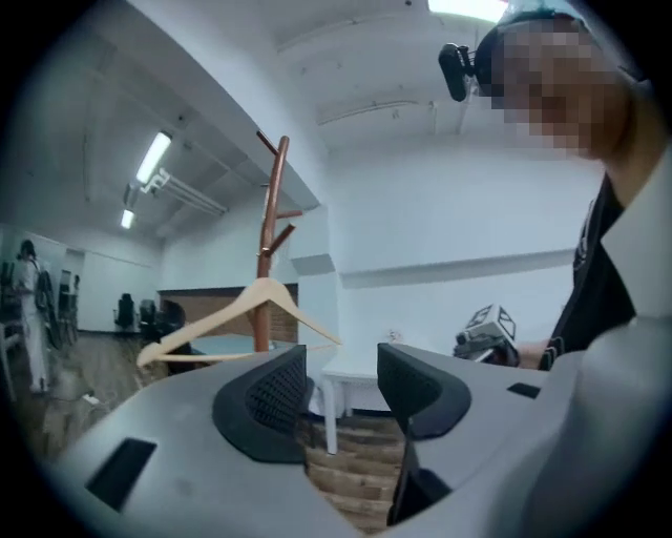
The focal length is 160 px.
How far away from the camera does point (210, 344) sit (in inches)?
49.65

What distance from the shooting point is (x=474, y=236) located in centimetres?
113.5

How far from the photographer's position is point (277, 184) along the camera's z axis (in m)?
0.380

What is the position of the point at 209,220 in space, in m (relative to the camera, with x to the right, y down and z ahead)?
(-2.438, -0.912, 2.459)

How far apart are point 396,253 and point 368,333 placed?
2.504 feet

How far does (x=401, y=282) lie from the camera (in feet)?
4.474

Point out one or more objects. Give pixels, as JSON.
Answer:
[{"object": "hanger", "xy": [267, 291]}]

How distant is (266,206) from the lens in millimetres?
360

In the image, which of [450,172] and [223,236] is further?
[223,236]

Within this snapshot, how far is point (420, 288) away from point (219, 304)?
2.700 meters

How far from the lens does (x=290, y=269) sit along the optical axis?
5.490 ft

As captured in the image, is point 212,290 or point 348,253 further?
point 212,290

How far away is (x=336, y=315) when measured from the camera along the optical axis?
134.1 centimetres

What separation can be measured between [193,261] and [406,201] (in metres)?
3.590

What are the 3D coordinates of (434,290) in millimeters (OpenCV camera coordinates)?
(845, 198, 1262)

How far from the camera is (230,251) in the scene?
6.773ft

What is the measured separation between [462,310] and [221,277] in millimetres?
2971

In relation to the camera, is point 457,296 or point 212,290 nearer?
point 457,296
